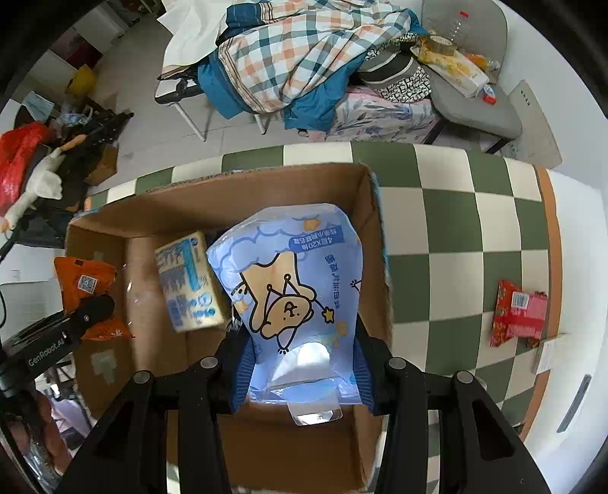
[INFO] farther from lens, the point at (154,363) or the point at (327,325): the point at (154,363)
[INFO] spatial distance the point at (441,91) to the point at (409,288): 720 mm
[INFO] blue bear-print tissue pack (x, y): (293,296)
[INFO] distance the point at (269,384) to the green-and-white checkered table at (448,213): 250 mm
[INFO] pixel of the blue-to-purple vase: not in frame
